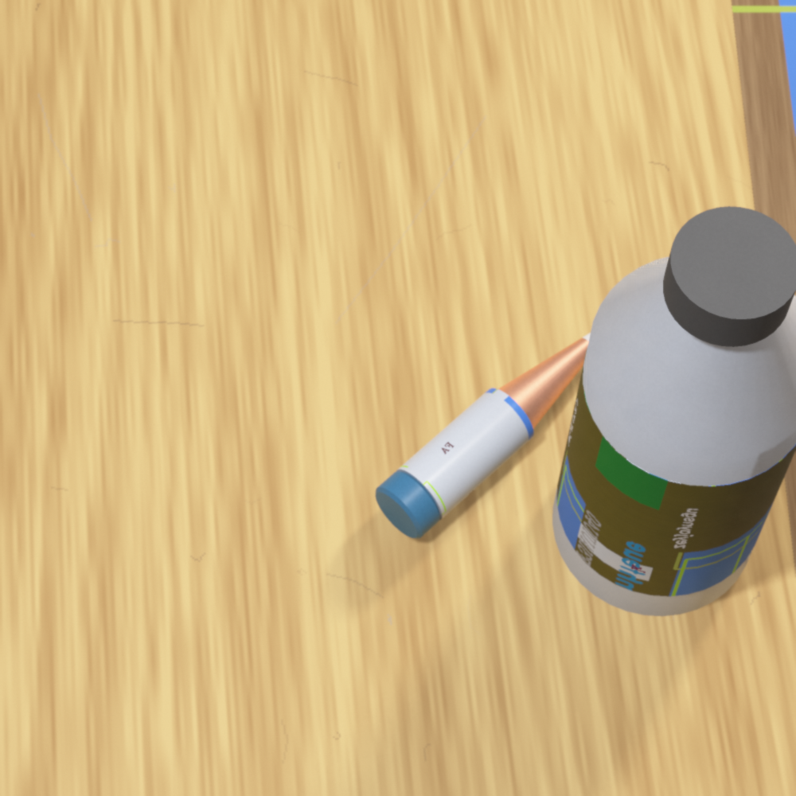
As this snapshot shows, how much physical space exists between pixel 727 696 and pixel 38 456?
208mm

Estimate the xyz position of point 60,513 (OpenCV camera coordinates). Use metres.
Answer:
(-0.096, 0.033, 0.630)

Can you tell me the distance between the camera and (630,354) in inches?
20.80

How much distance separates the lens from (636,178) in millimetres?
687

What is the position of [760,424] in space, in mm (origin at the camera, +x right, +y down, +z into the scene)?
(87, 6, 527)

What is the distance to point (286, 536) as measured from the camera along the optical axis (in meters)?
0.629

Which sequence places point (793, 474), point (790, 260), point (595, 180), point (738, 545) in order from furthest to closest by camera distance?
point (595, 180), point (793, 474), point (738, 545), point (790, 260)

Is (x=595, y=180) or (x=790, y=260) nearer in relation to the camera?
(x=790, y=260)

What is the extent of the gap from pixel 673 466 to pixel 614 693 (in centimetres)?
9.8

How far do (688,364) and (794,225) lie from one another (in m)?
0.178

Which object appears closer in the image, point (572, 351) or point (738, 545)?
point (738, 545)

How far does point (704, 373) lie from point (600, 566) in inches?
4.06

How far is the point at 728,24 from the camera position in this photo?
0.715m

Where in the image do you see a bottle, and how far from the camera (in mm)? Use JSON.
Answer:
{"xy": [683, 418], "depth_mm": 525}

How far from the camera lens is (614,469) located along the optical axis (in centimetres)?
55.5

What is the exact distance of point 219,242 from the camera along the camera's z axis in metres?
0.673

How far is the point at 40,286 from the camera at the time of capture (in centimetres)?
66.4

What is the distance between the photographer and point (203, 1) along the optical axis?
71.4 cm
